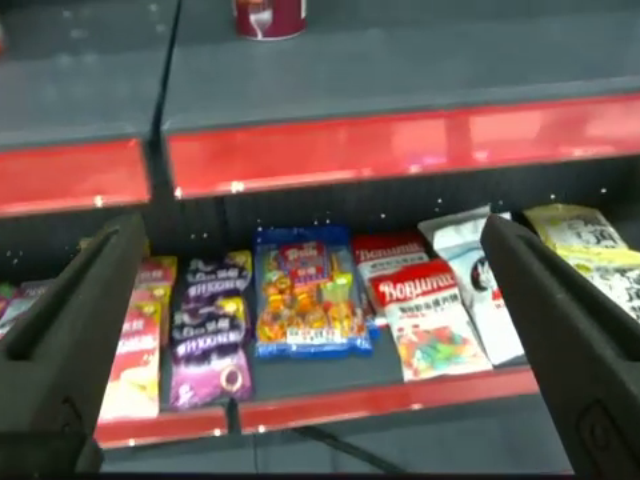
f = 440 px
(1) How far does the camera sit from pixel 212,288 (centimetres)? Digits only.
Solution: 67.5
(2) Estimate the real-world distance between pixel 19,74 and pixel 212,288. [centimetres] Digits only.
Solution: 40.3
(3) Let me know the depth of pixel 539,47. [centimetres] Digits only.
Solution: 36.8
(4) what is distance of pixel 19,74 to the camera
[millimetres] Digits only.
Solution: 344
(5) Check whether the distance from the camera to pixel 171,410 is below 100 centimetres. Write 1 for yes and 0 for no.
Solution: 1
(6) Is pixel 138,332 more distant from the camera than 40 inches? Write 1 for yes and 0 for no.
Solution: 0
